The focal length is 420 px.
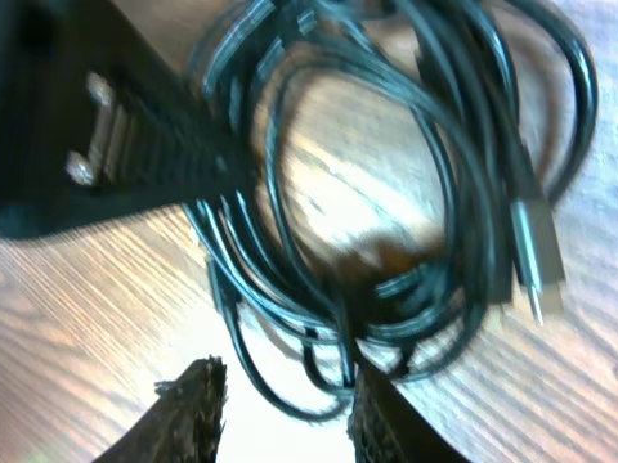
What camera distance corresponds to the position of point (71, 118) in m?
0.100

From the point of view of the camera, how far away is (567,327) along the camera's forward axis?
0.442 ft

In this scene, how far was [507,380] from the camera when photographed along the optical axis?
14.4 centimetres

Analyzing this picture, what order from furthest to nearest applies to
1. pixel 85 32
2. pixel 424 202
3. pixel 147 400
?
pixel 147 400
pixel 424 202
pixel 85 32

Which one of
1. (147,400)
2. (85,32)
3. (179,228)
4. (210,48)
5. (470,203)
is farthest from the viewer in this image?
(147,400)

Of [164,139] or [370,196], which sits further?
[370,196]

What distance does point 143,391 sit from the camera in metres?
0.212

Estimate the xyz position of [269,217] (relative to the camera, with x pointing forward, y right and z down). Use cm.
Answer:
(16.7, -1.6, -0.5)

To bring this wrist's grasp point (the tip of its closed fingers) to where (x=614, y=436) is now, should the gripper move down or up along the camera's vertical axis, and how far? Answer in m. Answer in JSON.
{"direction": "down", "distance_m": 0.030}

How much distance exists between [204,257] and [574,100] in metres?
0.146

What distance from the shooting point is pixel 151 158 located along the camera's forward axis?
123 mm

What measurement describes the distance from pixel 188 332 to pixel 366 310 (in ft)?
0.294

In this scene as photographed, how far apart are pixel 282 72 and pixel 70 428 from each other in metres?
0.237

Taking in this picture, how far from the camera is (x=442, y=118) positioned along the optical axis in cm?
12.2

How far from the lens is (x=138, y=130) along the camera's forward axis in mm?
119

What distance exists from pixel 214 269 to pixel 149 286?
0.143 feet

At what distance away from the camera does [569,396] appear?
138mm

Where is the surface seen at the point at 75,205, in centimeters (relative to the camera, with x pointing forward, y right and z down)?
(10.3, -5.9, -0.7)

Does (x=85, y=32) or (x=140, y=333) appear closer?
(x=85, y=32)

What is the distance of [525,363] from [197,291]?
132mm

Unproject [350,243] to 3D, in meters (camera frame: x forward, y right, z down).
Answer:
(0.157, 0.015, 0.005)

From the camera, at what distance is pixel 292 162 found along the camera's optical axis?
16.0cm

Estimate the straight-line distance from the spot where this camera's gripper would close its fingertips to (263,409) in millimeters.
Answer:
102

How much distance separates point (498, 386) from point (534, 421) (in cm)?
1.6

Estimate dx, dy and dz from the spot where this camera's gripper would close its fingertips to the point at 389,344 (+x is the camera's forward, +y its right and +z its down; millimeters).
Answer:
(53, 32, 5)

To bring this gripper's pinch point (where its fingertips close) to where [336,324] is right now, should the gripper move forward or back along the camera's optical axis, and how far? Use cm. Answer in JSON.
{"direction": "forward", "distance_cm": 6.0}

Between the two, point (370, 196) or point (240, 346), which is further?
point (240, 346)
